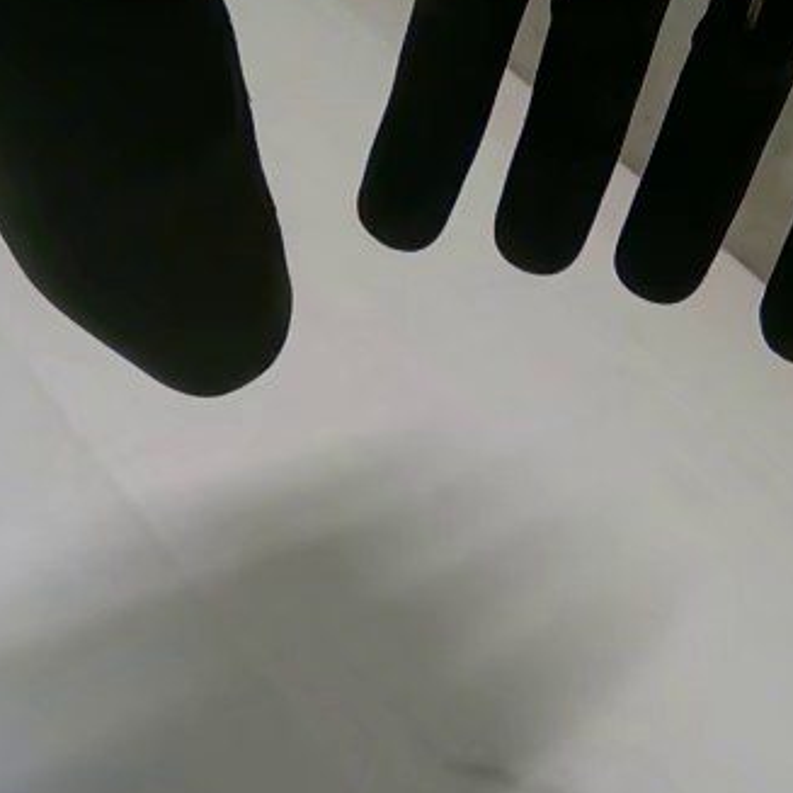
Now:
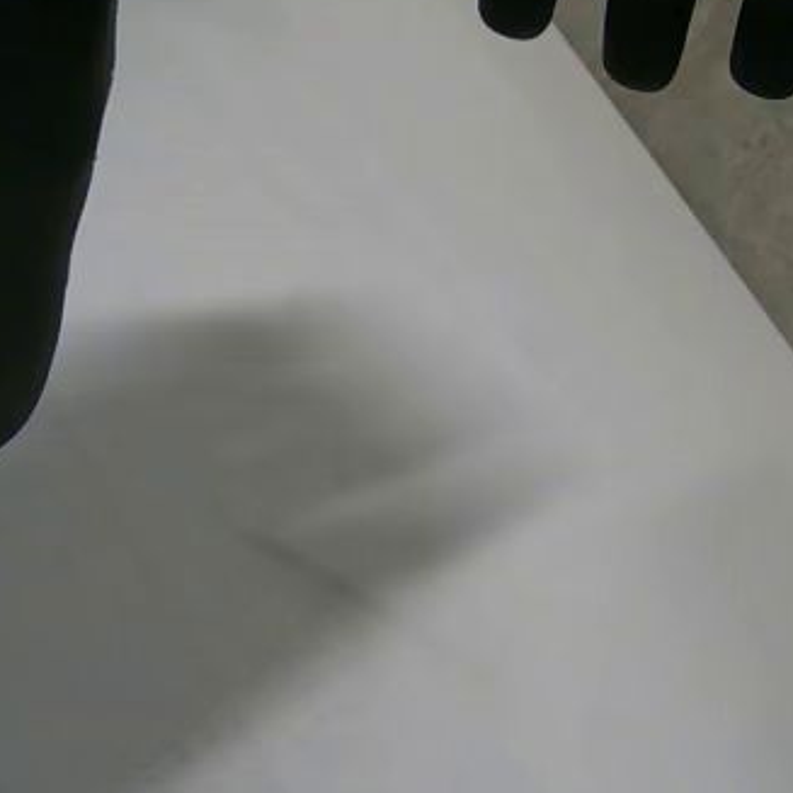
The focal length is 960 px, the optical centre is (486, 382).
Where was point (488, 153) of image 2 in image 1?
[588, 301]
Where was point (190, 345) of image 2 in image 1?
[355, 568]
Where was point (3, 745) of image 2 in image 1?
out of view
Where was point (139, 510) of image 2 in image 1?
[342, 758]
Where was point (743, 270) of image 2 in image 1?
out of view
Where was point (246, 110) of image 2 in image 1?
[357, 317]
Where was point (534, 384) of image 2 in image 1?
[692, 528]
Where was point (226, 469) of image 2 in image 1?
[416, 693]
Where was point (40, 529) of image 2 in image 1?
out of view
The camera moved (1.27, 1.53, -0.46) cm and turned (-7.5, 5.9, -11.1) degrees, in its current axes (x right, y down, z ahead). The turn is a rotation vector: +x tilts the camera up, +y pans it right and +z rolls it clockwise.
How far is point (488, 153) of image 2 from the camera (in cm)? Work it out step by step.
Same point in image 1: (588, 301)
Lens distortion: small
With the camera's turn undone = (588, 301) rotated by (7.5, -5.9, 11.1) degrees = (516, 186)
Disparity in y = 186 − 153 = 33 px
Pixels from centre = 186 − 382 = -196 px
Depth = (focal length × move down − pixels from centre × move ahead) ÷ disparity = (960 × 1.53 − (-196) × (-0.46)) ÷ 33 = (1468.8 − 90.16) ÷ 33 = 1378.64 ÷ 33 = 41.8 cm
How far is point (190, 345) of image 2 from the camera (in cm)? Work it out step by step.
Same point in image 1: (355, 568)
Lens distortion: small
With the camera's turn undone = (355, 568) rotated by (7.5, -5.9, 11.1) degrees = (234, 405)
Disparity in y = 405 − 345 = 60 px
Pixels from centre = 405 − 382 = 23 px
Depth = (focal length × move down − pixels from centre × move ahead) ÷ disparity = (960 × 1.53 − 23 × (-0.46)) ÷ 60 = (1468.8 − (-10.58)) ÷ 60 = 1479.38 ÷ 60 = 24.7 cm
